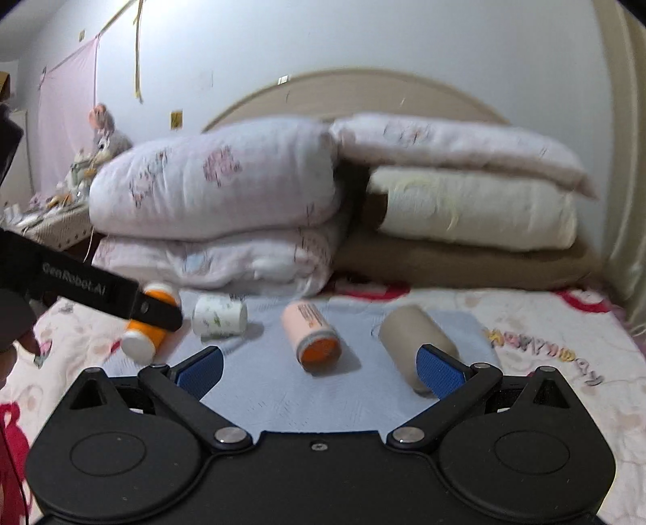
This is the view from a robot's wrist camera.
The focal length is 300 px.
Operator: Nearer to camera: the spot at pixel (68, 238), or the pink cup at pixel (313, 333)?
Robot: The pink cup at pixel (313, 333) is the nearer one.
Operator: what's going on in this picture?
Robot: a black gripper with two jaws is held in front of a bed where a few cups lie on a cloth, with pillows and folded bedding stacked behind.
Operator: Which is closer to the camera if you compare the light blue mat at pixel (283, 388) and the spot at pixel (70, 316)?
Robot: The light blue mat at pixel (283, 388).
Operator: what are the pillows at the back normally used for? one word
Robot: sleeping
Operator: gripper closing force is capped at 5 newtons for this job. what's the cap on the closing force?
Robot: 5 newtons
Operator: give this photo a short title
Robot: gripper over cups on a bed
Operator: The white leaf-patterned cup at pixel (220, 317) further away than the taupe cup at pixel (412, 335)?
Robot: yes
